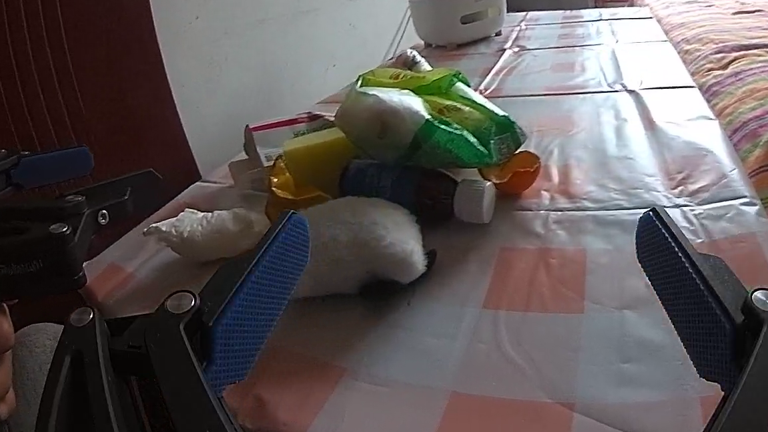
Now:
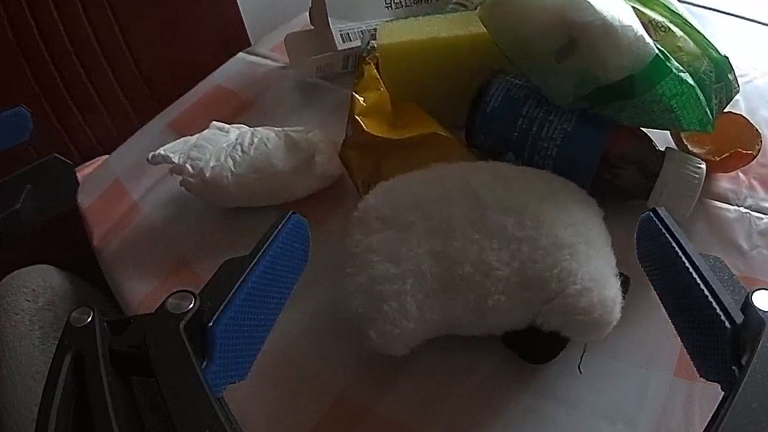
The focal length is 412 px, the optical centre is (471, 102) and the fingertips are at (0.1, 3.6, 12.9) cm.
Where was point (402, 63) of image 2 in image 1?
[298, 158]
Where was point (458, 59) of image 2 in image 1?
[330, 153]
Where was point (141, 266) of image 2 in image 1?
[138, 304]
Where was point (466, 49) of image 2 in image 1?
[334, 146]
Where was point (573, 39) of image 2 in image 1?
[383, 123]
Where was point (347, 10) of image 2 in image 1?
[268, 141]
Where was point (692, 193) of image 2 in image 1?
[479, 202]
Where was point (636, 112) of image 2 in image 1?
[428, 157]
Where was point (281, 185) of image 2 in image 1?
[233, 242]
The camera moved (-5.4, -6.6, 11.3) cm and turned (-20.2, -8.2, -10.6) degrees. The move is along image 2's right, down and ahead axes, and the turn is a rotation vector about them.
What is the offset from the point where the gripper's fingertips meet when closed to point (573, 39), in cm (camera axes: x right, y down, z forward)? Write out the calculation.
Match in image 1: (383, 123)
Lens distortion: small
Without the rotation = (383, 123) rotated by (20.2, 8.2, 10.6) degrees = (452, -36)
Parallax in x = 452 - 573 = -121 px
Pixels from centre = 452 - 471 = -19 px
Depth = (focal length * move right - pixels from centre * move ahead) / parallax = (412 * (-5.4) - (-19) * 11.3) / (-121) = (-2224.8 - (-214.7)) / (-121) = -2010.1 / (-121) = 16.6 cm
Right of the camera = (x - centre x) * depth / focal length = (573 - 471) * 16.6 / 412 = 4.1 cm
Down from the camera = (y - centre y) * depth / focal length = (39 - 102) * 16.6 / 412 = -2.5 cm
Offset = (right, down, depth) - fingertips = (4.1, -2.5, 16.6) - (0.1, 3.6, 12.9) = (4.0, -6.1, 3.7) cm
Would closing now pinch that exact spot? no
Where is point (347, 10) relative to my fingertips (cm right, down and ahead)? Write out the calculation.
Match in image 1: (268, 141)
Lens distortion: too large to triangulate
Depth by eye: about 26.8 cm
Right of the camera: about -8.5 cm
Down from the camera: about -6.3 cm
Offset = (right, down, depth) - fingertips = (-8.5, -6.3, 26.8) - (0.1, 3.6, 12.9) = (-8.6, -9.9, 13.9) cm
Would closing now pinch that exact spot? no
